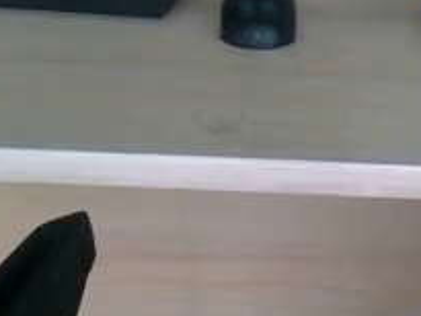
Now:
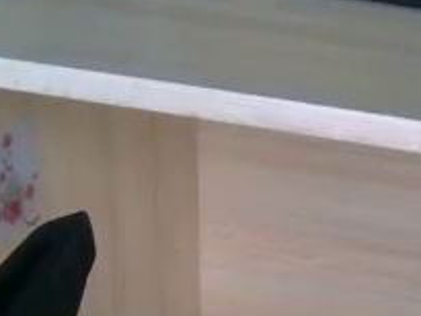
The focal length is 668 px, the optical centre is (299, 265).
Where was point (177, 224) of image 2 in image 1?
out of view
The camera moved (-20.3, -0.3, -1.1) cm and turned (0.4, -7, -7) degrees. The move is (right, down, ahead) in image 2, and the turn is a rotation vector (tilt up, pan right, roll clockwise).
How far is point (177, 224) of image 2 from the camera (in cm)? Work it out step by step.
Same point in image 1: out of view, so can't triangulate
Depth ~ 85.8 cm
